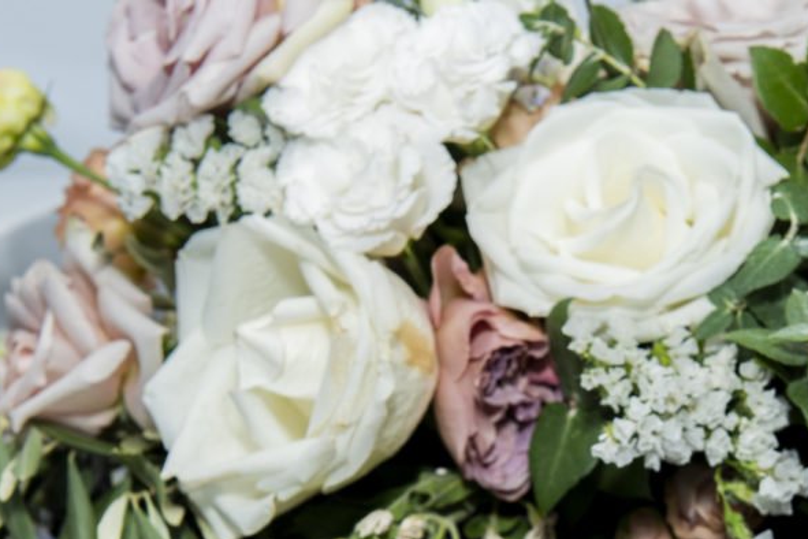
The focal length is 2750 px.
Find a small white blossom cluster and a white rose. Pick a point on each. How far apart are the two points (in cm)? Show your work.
Small white blossom cluster: at (689, 408), depth ≈ 81.8 cm
White rose: at (285, 371), depth ≈ 84.1 cm
Gap in the image plane ≈ 12.4 cm
Depth gap = 84.1 − 81.8 = 2.3 cm
Straight-line distance = √(gap in the image plane² + depth gap²) = √(12.4² + 2.3²) = 12.6 cm
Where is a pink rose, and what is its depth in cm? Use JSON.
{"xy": [486, 379], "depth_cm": 84.5}
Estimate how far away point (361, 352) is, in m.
0.82
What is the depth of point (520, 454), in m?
0.85
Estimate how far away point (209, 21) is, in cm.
85.1
